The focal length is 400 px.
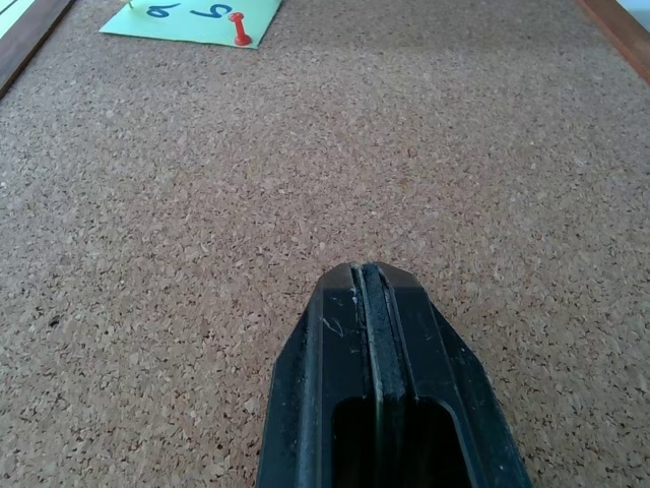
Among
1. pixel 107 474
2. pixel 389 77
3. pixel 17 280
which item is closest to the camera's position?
pixel 107 474

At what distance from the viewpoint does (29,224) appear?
121mm

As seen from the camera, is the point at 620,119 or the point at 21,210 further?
the point at 620,119

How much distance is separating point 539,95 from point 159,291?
0.16 metres

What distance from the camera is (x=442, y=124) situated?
0.489 feet

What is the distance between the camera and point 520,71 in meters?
0.17

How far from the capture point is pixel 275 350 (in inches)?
3.85

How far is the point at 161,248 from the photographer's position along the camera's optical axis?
116mm

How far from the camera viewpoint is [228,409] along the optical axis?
0.09 metres

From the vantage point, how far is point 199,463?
3.29 inches

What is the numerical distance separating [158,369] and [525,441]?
84mm

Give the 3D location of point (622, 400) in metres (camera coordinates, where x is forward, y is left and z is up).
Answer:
(0.092, -0.068, -0.035)

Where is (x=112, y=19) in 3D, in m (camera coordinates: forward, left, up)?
(0.194, 0.104, 0.111)

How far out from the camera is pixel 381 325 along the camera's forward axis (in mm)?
69

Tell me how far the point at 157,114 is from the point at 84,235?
0.06 meters

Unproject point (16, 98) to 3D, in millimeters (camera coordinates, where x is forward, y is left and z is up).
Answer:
(157, 122, 59)

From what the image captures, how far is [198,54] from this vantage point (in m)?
0.18

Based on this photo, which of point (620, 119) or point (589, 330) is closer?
point (589, 330)

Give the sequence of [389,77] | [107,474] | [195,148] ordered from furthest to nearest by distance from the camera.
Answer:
[389,77], [195,148], [107,474]

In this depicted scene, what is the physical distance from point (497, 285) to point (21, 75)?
0.20 meters

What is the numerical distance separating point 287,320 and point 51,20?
198 millimetres

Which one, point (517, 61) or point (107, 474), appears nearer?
point (107, 474)

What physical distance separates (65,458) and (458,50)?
20.1cm
